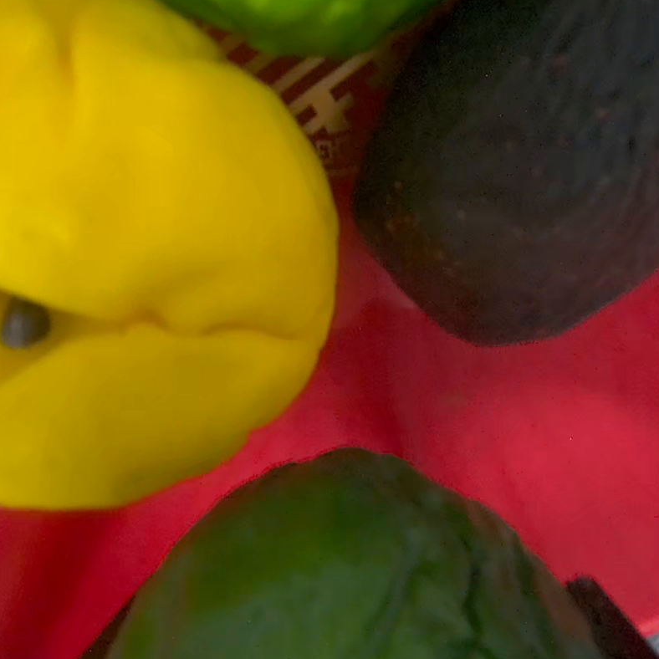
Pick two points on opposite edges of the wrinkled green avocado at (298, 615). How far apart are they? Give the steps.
True span ≈ 5.5 cm
Opposite edges: (129, 615), (579, 615)
Span in the image = 579 - 129 = 450 px
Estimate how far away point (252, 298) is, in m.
0.07
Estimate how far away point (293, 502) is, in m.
0.07
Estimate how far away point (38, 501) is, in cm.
6.8
